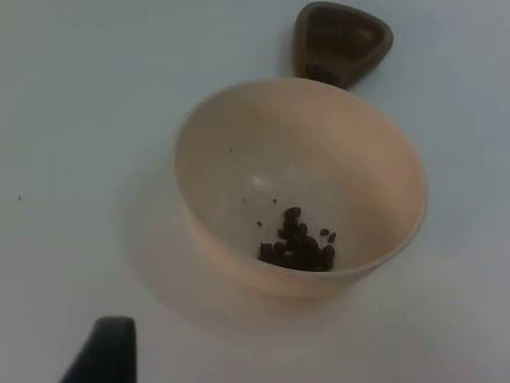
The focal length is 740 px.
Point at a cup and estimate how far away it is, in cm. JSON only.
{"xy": [340, 41], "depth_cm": 58.3}
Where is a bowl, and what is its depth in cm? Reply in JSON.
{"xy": [299, 186], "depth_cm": 49.6}
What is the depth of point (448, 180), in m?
0.511
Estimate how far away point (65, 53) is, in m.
0.578
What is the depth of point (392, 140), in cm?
44.7
